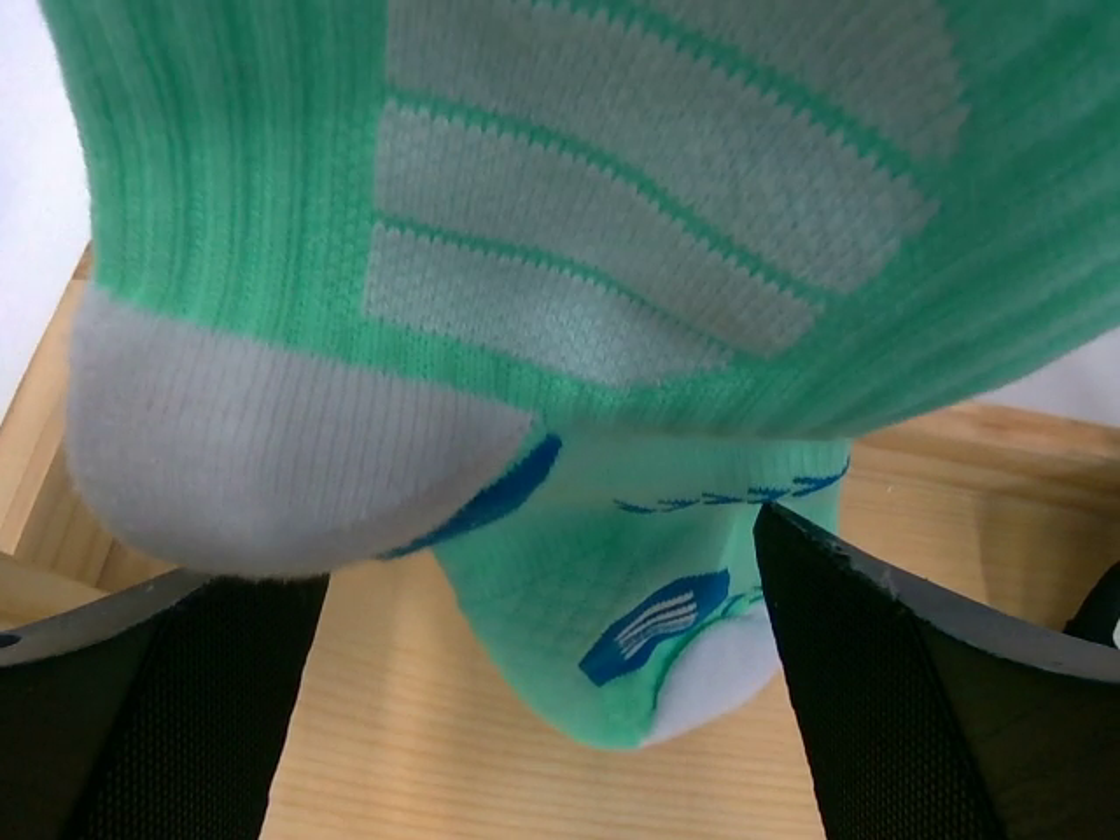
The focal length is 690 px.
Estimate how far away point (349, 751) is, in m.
0.20
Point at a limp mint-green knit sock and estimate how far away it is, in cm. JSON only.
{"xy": [527, 287], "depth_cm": 6.9}
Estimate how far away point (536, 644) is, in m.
0.16
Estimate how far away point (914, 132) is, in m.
0.05
